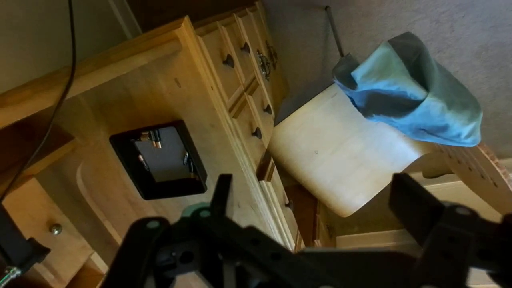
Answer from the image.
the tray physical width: 17.4 cm
